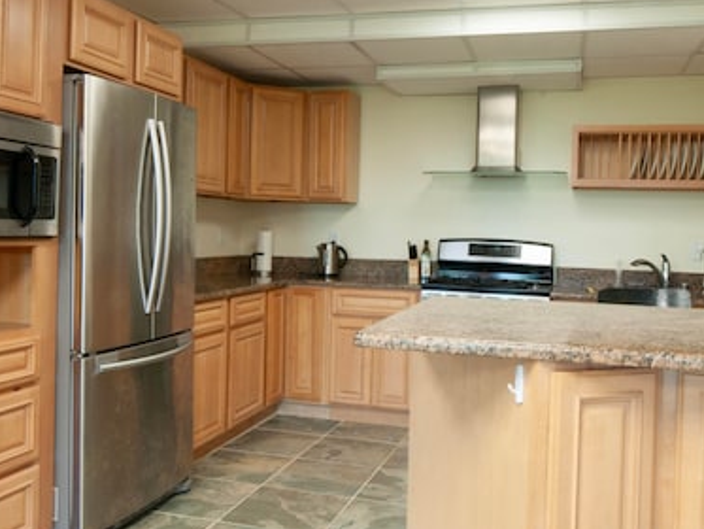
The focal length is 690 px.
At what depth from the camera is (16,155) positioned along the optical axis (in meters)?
2.29

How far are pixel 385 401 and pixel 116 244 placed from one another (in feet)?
7.60

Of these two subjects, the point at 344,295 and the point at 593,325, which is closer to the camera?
the point at 593,325

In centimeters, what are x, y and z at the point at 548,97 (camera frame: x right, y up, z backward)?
(133, 113, -461)

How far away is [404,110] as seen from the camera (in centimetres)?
490

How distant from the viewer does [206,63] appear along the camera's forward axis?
4201mm

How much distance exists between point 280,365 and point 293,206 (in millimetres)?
1242

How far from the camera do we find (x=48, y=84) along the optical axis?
95.5 inches

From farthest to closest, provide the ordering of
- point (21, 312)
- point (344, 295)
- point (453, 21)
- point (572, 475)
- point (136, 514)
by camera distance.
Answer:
1. point (344, 295)
2. point (453, 21)
3. point (136, 514)
4. point (21, 312)
5. point (572, 475)

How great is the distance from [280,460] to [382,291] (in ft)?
4.01

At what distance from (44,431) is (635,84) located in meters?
3.93

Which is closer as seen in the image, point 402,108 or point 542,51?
point 542,51

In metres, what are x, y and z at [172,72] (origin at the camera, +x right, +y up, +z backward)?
(-0.81, 0.87, -3.11)

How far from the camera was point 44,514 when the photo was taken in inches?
100

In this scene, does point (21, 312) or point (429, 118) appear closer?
point (21, 312)

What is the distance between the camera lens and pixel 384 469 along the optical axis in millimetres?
3658

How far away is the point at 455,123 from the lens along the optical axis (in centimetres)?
480

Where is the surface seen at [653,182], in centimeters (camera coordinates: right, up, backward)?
(181, 50, -412)

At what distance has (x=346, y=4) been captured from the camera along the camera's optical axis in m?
3.42

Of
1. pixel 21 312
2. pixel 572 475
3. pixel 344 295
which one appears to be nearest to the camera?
pixel 572 475

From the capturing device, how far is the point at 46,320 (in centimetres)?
250

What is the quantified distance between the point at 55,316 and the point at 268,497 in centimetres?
132

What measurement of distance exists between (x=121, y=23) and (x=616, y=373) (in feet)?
7.51
